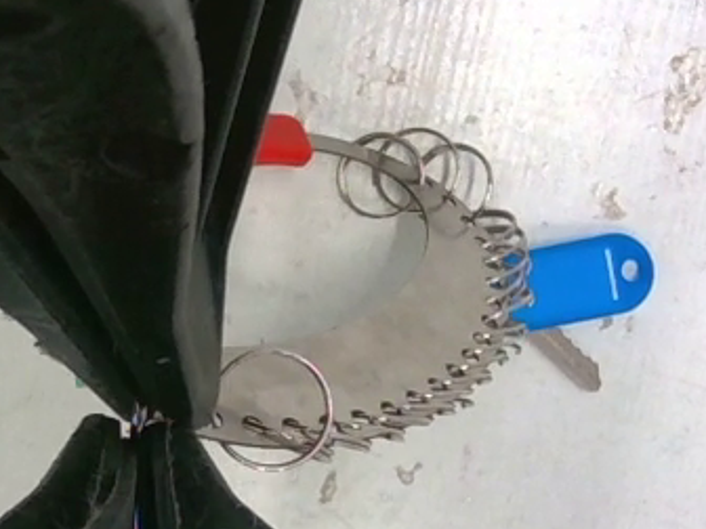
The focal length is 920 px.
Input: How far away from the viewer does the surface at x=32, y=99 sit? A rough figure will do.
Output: 7 centimeters.
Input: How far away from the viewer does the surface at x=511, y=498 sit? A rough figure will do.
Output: 29 centimeters.
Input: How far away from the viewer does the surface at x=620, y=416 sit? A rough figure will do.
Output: 28 centimeters.
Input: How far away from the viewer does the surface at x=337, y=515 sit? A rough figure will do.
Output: 28 centimeters.
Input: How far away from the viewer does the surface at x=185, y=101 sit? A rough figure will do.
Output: 7 centimeters.
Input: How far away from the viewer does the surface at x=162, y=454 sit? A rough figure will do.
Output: 12 centimeters.
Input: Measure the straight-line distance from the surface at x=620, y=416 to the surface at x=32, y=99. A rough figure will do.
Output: 24 centimeters.
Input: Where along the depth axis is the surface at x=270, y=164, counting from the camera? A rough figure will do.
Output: 26 centimeters.
